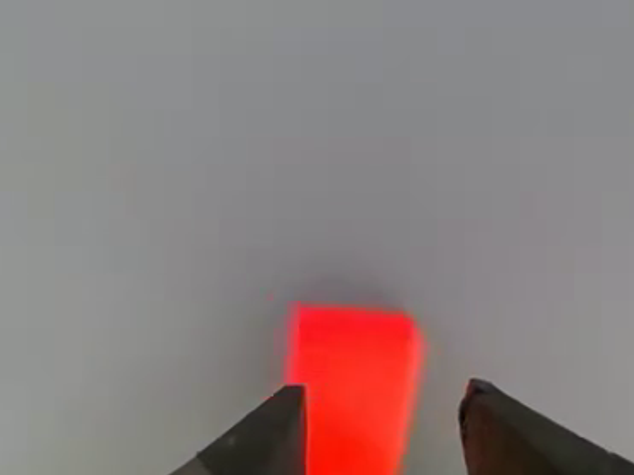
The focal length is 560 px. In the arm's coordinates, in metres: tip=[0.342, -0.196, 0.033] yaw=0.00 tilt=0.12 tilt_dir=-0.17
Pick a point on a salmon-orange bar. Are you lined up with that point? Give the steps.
Salmon-orange bar: at (356, 347)
Where the gripper would land: (360, 349)
Error right in the picture ≈ -0.001 m
Error up in the picture ≈ 0.001 m
Picture right, in the arm's axes = (cos(yaw), sin(yaw)) = (cos(0.00), sin(0.00)) = (1.000, 0.000)
Picture up, in the arm's axes = (-sin(yaw), cos(yaw)) = (0.000, 1.000)
Move = error right · picture right + error up · picture up = -0.001 · (1.000, 0.000) + 0.001 · (0.000, 1.000) = (-0.001, 0.001) m
Target = tip + move = (0.342, -0.196) + (-0.001, 0.001) = (0.341, -0.195) m
Length of the move = √((-0.001)² + 0.001²) = 0.001 m
Lined up (within 0.02 m)? 0.001 < 0.02, so yes
